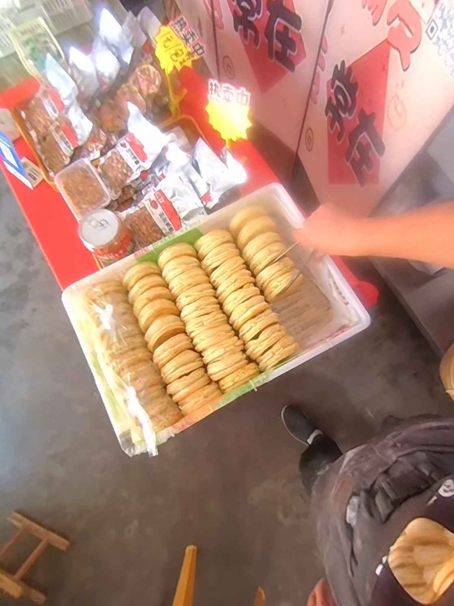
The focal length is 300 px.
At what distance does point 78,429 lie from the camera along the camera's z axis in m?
1.566

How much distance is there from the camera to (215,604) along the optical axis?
1329 millimetres

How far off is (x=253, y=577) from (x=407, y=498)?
1373 mm

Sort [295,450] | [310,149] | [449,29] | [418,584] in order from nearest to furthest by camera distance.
[418,584], [449,29], [310,149], [295,450]

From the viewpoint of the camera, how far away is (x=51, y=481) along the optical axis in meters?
1.491

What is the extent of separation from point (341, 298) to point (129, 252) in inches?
21.52

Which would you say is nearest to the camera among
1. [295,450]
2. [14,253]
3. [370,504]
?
[370,504]

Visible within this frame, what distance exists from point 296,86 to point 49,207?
0.942 meters

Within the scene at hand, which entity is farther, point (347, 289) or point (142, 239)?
point (142, 239)

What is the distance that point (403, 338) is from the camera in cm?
144.6

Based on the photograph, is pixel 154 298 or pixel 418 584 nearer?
pixel 418 584

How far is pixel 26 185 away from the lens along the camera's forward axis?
96.5cm

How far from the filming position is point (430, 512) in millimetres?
330

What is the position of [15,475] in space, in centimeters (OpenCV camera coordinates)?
(-104.6, 84.9, 150.4)

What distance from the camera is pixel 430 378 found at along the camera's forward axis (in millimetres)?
1458

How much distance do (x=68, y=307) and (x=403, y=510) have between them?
27.95 inches

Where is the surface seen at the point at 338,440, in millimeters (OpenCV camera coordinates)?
(530, 654, 1449)

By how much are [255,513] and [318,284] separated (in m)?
1.178

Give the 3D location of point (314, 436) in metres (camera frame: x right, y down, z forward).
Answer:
(0.386, 0.587, 1.344)

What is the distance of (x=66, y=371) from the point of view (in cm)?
165.9

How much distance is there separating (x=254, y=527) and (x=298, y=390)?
64.4 cm

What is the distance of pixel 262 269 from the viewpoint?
74.3 centimetres

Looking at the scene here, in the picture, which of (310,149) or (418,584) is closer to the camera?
(418,584)
